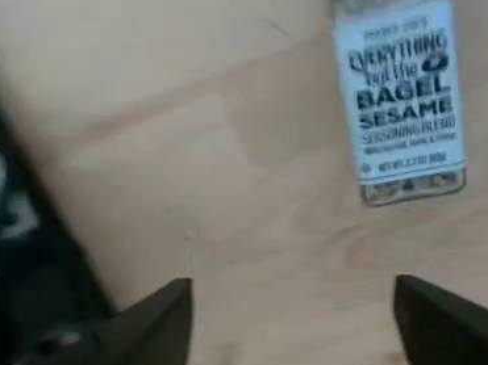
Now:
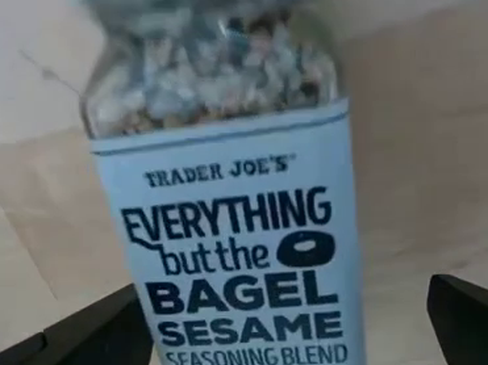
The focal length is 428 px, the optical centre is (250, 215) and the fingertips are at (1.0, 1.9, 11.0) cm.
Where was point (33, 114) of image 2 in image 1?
[260, 50]
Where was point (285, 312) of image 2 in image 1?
[424, 99]
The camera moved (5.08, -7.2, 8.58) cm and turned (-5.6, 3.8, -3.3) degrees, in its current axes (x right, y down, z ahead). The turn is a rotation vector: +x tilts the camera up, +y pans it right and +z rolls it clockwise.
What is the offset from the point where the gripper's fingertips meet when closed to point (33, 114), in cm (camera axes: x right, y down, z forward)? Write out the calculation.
Match in image 1: (260, 50)
Lens distortion: small
With the camera's turn undone = (260, 50) rotated by (5.6, -3.8, 3.3) degrees = (243, 0)
Parallax in x = 243 - 33 = 210 px
Pixels from centre = 243 - 250 = -7 px
Depth = (focal length · move right - pixels from centre · move ahead) / parallax = (428 · 5.08 - (-7) · 8.58) / 210 = (2174.24 - (-60.06)) / 210 = 2234.3 / 210 = 10.6 cm
Right of the camera = (x - centre x) · depth / focal length = (33 - 250) · 10.6 / 428 = -5.4 cm
Down from the camera = (y - centre y) · depth / focal length = (114 - 215) · 10.6 / 428 = -2.5 cm
Offset = (right, down, depth) - fingertips = (-5.4, -2.5, 10.6) - (1.0, 1.9, 11.0) = (-6.4, -4.4, -0.4) cm
Would closing now pinch that exact spot? no
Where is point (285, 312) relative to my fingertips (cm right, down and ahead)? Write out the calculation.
Match in image 1: (424, 99)
Lens distortion: small
With the camera's turn undone = (424, 99) rotated by (5.6, -3.8, 3.3) degrees = (404, 66)
Parallax in y = 66 - 312 = -246 px
Pixels from centre = 66 - 215 = -149 px
Depth = (focal length · move down - pixels from centre · move ahead) / parallax = (428 · (-7.2) - (-149) · 8.58) / (-246) = (-3081.6 - (-1278.42)) / (-246) = -1803.18 / (-246) = 7.3 cm
Right of the camera = (x - centre x) · depth / focal length = (285 - 250) · 7.3 / 428 = 0.6 cm
Down from the camera = (y - centre y) · depth / focal length = (312 - 215) · 7.3 / 428 = 1.7 cm
Offset = (right, down, depth) - fingertips = (0.6, 1.7, 7.3) - (1.0, 1.9, 11.0) = (-0.4, -0.2, -3.7) cm
Would closing now pinch that exact spot? maybe
